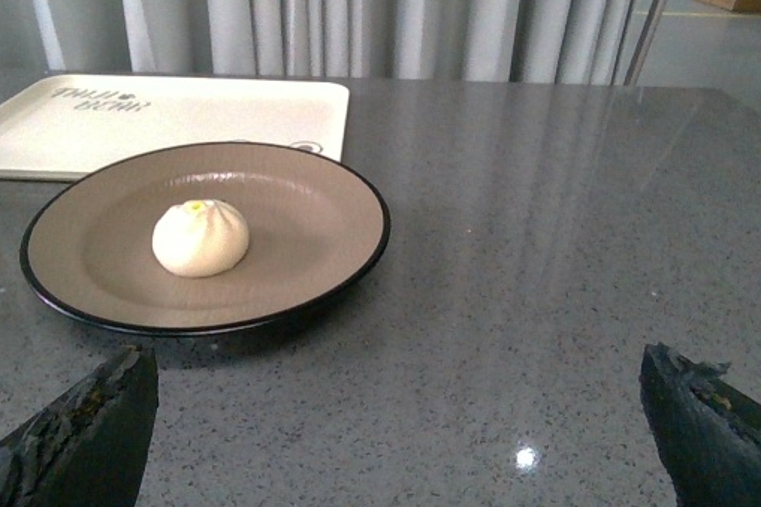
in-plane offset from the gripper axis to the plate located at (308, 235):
left: 2.9 centimetres / down: 13.2 centimetres
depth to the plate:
39.4 centimetres
